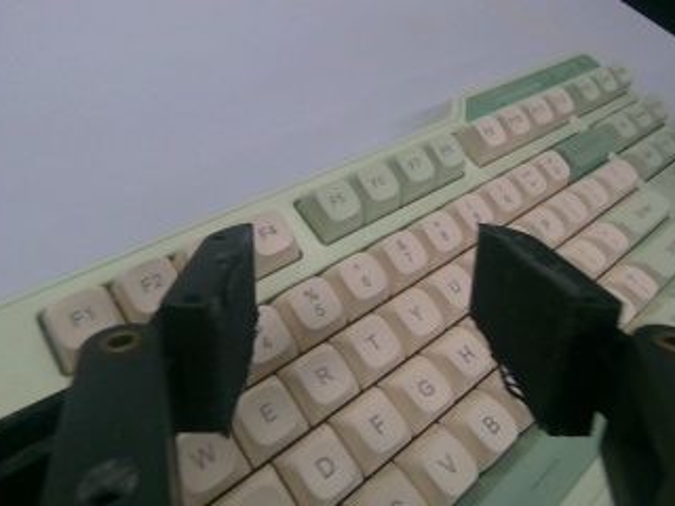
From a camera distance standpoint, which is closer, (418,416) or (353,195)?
(418,416)

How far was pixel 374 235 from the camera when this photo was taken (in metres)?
0.163

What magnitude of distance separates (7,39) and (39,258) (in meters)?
0.132

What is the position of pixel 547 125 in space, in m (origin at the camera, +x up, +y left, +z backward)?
(0.060, -0.099, -0.219)

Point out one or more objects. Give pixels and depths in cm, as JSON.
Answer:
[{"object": "keyboard", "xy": [524, 167], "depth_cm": 19.5}]

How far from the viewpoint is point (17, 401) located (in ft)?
0.353

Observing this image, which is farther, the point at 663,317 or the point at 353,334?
the point at 663,317

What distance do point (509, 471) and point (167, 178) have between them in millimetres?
165

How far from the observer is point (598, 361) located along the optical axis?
2.89 inches

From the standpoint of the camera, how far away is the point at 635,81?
34.7 centimetres

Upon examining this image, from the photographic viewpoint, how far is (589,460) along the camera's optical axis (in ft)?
0.455

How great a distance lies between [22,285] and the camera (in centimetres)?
15.2

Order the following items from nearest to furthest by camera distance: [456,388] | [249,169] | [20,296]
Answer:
[20,296] < [456,388] < [249,169]

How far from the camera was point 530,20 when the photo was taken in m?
0.362

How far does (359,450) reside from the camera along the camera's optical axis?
0.121 meters

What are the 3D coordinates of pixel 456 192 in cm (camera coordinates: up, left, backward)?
(2.4, -4.7, -18.5)

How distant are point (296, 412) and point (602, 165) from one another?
190 mm

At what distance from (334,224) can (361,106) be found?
0.122m
